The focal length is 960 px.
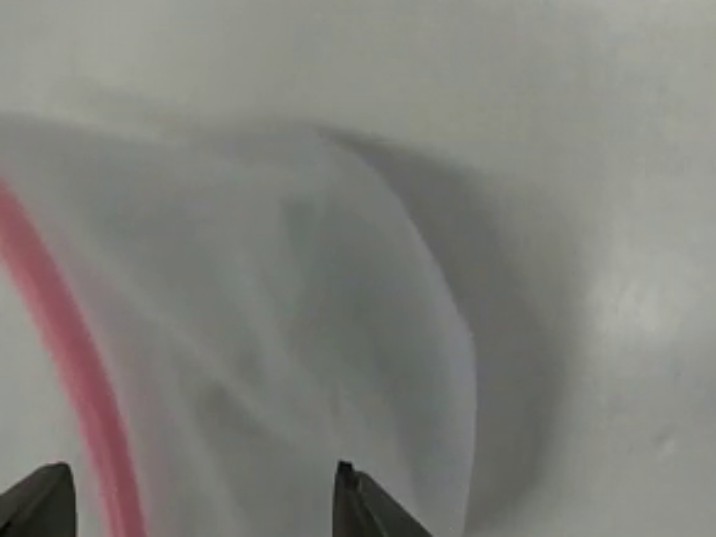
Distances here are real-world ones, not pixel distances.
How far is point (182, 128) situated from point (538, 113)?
0.128 m

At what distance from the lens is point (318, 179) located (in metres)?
0.304

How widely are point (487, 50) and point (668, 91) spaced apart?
5.0 centimetres

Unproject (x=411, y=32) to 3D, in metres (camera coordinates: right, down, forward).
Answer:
(0.015, -0.068, 0.291)

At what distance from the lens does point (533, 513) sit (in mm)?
305

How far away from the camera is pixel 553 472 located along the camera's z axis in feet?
0.981

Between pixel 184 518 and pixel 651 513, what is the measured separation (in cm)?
14.1

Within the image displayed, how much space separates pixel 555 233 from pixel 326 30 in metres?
0.094

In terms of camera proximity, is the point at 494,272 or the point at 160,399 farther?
the point at 494,272

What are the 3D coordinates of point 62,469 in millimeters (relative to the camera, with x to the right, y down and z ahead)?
(-43, 29, 135)

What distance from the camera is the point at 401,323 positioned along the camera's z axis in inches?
11.63

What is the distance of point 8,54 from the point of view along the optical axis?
37.7 cm

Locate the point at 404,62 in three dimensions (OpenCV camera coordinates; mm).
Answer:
(13, -60, 295)

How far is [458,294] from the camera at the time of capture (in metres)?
0.302

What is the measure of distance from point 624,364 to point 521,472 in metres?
0.049

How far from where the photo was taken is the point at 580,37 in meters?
0.269

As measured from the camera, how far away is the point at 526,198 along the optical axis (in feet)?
0.936

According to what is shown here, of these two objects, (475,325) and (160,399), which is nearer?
(160,399)

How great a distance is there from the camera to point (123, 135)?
355 mm

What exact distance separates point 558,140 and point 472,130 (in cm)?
2.5
